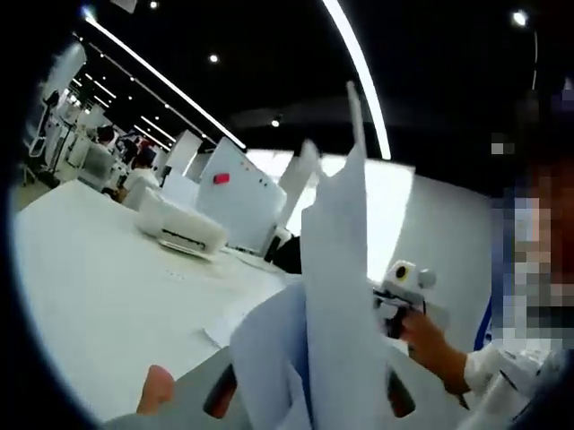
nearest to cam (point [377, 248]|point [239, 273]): point [239, 273]
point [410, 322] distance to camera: 0.9 feet
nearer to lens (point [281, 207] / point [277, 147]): point [281, 207]
